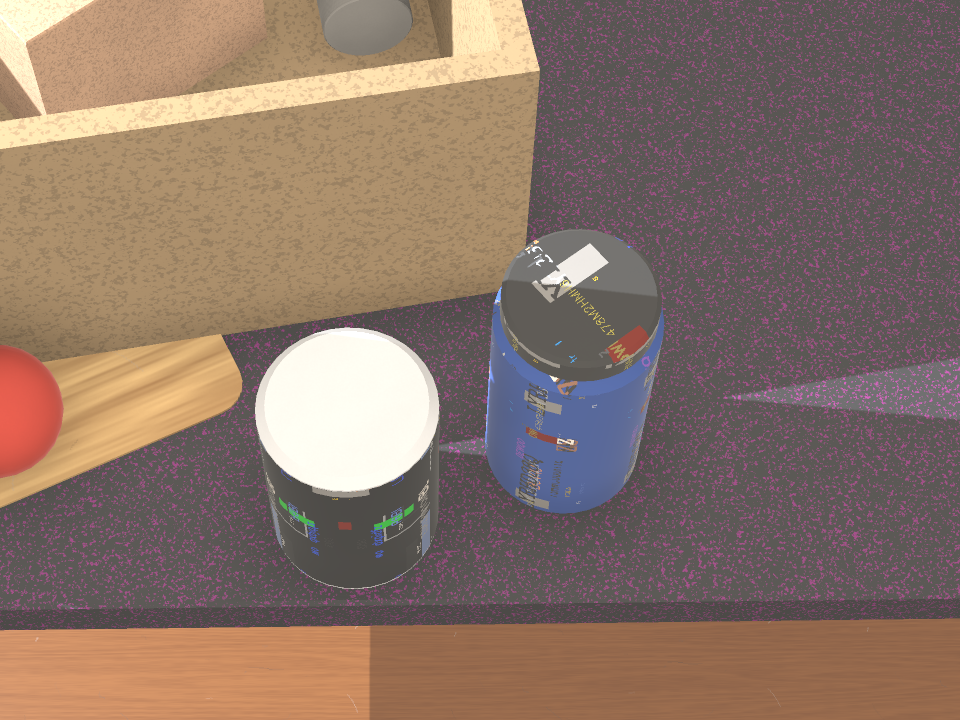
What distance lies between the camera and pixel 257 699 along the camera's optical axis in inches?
69.81

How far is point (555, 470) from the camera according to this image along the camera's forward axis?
2.675 feet

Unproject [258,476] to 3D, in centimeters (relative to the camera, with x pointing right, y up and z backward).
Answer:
(-10.1, -5.3, -86.5)

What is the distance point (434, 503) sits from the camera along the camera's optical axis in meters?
0.82

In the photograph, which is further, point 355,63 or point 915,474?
point 355,63

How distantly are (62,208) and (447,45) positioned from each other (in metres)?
0.24

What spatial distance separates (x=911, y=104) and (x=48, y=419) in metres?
0.46

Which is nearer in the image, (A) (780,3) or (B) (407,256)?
(B) (407,256)

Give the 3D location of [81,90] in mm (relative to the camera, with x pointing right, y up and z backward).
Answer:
(-190, 128, -905)

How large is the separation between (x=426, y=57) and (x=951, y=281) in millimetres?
288

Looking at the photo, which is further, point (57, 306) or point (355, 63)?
point (355, 63)

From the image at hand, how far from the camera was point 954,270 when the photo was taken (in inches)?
36.51

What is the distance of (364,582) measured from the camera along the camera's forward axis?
83.0 centimetres

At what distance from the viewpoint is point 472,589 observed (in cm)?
84.1

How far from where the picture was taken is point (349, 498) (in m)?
0.75

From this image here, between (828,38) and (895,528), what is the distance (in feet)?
0.92

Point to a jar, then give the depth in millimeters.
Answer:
(571, 369), 742 millimeters

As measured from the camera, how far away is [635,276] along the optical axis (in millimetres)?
758
